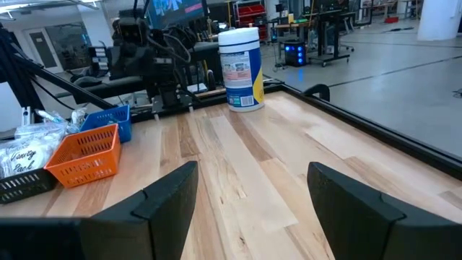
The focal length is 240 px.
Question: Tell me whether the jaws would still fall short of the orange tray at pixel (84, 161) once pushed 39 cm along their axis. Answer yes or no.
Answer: no

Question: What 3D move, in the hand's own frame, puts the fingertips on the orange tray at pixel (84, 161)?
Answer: 26.8 cm to the left, then 13.8 cm down, then 26.6 cm forward.

